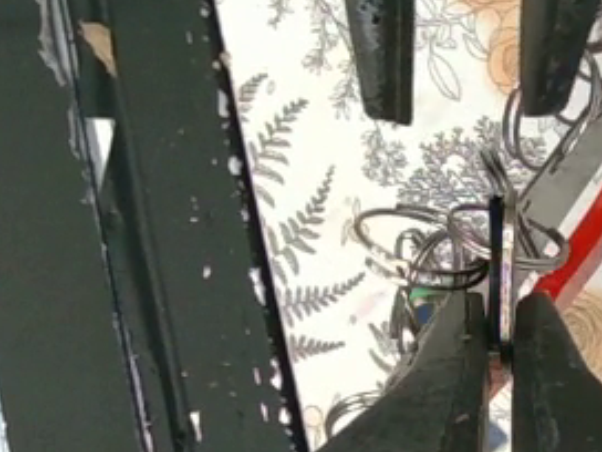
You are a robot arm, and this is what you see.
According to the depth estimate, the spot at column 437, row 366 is 108 millimetres from the camera.
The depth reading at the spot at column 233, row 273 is 392 millimetres.
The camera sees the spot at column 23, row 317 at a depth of 421 millimetres.
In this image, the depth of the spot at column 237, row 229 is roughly 391 millimetres.
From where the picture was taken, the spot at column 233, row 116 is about 396 millimetres away.
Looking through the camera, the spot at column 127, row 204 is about 408 millimetres away.
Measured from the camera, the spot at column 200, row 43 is 399 millimetres away.
